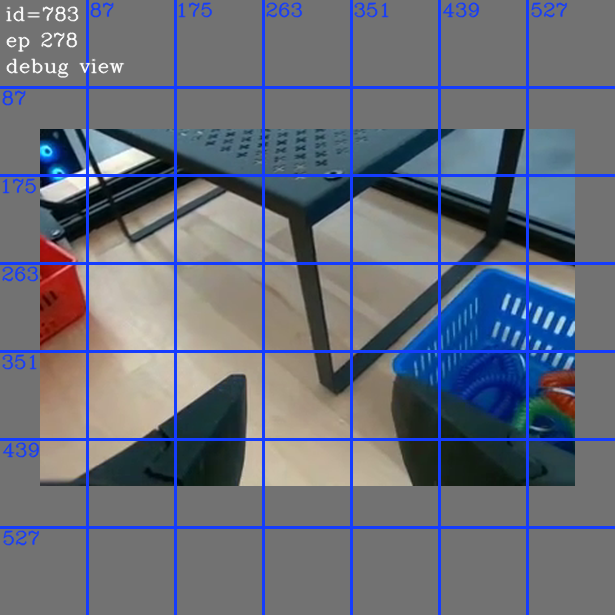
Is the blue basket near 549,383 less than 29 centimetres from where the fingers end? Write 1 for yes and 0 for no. 1
